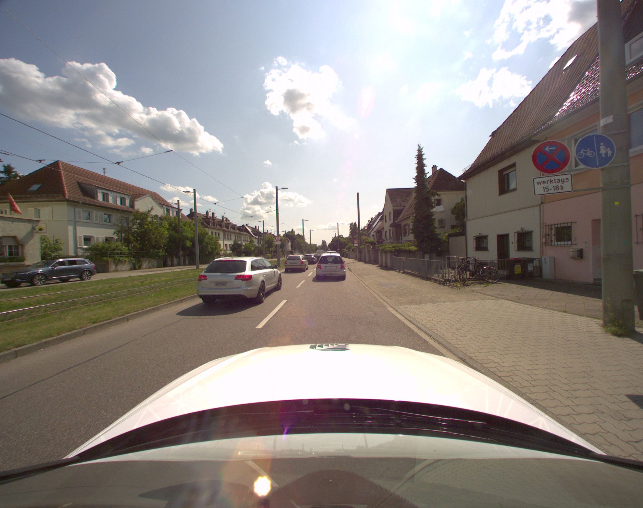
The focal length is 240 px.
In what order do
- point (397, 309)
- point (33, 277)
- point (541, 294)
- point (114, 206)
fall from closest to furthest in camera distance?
point (397, 309), point (541, 294), point (33, 277), point (114, 206)

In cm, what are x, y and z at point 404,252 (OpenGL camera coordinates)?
(650, 3, -1986)

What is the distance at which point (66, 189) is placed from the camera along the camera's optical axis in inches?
1105

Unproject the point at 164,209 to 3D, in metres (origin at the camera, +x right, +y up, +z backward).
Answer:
(-29.34, 7.65, -43.61)

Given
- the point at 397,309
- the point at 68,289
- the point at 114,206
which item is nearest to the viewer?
the point at 397,309

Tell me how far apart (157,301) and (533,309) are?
1007cm

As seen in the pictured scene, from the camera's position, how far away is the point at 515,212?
39.1 feet

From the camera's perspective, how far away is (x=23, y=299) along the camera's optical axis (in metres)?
9.48

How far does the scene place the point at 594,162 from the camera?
4095 mm

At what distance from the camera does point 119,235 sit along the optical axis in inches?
1330

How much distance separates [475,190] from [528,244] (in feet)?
16.4

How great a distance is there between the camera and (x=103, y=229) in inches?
1238

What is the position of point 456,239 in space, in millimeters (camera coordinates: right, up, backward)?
(9844, 971, -18207)

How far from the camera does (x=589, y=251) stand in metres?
8.62

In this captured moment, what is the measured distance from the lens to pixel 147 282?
1467cm

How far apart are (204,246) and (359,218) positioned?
2847 centimetres

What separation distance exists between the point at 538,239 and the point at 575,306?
6.35 meters

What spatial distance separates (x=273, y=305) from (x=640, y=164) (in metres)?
11.7

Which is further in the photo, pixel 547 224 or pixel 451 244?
pixel 451 244

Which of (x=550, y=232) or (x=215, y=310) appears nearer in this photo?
(x=215, y=310)

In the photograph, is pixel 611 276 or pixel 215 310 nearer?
pixel 611 276

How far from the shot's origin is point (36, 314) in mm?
6127

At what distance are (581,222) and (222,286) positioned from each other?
12.5 metres
